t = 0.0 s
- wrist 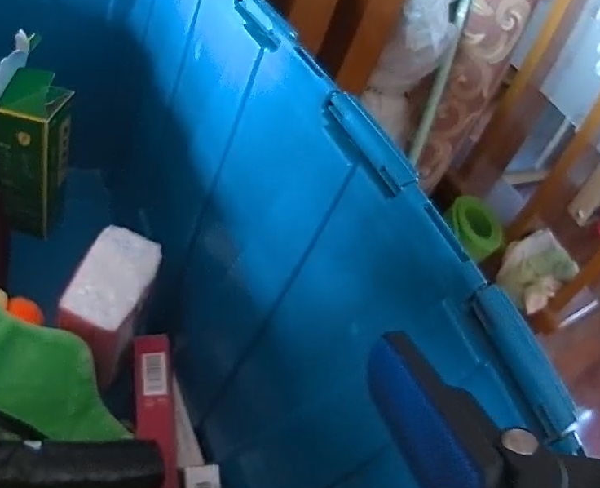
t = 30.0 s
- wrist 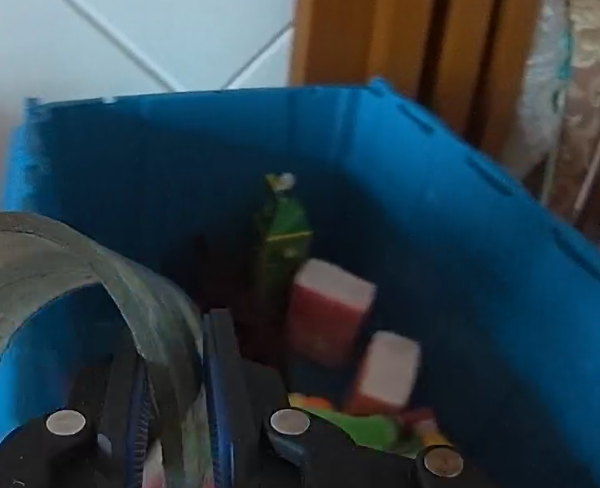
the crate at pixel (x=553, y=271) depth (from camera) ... 14.5 inches
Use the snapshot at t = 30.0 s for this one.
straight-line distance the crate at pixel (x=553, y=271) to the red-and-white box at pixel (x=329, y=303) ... 9.8 inches
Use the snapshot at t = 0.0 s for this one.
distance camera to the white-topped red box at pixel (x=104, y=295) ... 12.9 inches
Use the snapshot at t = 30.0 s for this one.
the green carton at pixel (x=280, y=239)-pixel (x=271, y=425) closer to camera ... Pixel (x=271, y=425)
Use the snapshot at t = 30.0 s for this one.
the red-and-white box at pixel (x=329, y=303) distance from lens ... 21.4 inches
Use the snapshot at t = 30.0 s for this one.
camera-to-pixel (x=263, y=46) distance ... 33.5 inches
